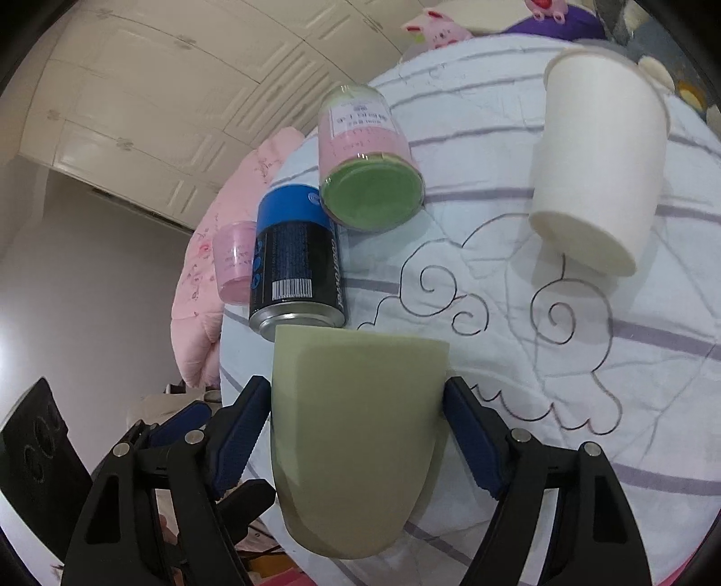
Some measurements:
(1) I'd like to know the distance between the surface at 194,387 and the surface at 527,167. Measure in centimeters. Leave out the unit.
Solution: 125.3
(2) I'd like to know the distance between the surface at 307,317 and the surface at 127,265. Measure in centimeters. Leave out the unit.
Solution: 331.6
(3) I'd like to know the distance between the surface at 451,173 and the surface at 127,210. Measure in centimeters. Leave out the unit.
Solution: 390.1
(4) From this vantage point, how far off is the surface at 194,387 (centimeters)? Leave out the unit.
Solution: 100.8
